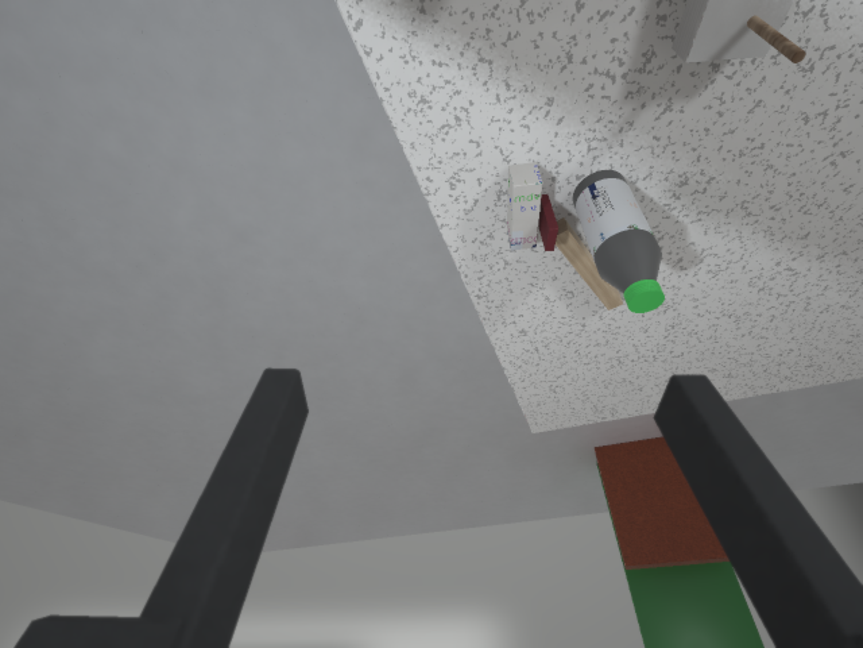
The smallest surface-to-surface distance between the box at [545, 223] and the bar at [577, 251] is 1.6 cm.
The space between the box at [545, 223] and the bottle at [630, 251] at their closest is 2.7 cm.
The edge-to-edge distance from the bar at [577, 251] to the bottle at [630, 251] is 1.6 cm.
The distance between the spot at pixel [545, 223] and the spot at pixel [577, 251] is 8.2 cm.
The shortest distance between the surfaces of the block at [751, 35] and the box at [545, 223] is 15.8 cm.
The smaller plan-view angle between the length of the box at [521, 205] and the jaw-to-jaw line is 83 degrees.
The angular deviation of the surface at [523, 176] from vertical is 0 degrees.
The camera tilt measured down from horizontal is 38 degrees.
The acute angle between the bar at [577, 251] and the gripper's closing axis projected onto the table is 51 degrees.
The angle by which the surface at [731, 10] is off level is 0 degrees.
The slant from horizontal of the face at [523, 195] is 0 degrees.
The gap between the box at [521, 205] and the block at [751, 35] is 13.8 cm.
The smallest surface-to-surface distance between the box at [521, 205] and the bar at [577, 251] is 1.9 cm.
